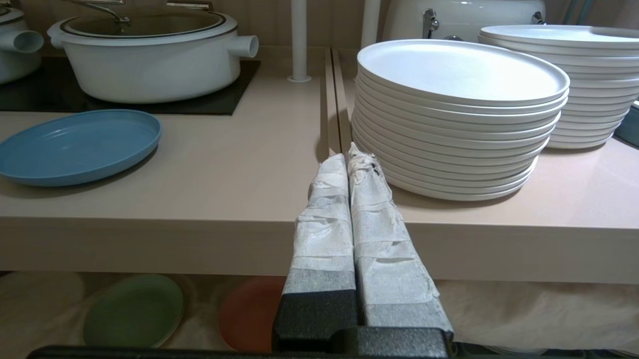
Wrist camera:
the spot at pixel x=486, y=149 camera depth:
31.0 cm
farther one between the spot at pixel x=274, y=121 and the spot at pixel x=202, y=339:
The spot at pixel x=202, y=339
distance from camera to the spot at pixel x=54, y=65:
70.8 cm
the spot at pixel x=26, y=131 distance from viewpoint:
43.9 cm
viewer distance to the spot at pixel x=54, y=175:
38.3 cm
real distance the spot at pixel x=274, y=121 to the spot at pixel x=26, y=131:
33.5 cm
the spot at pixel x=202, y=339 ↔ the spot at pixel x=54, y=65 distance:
66.5 cm
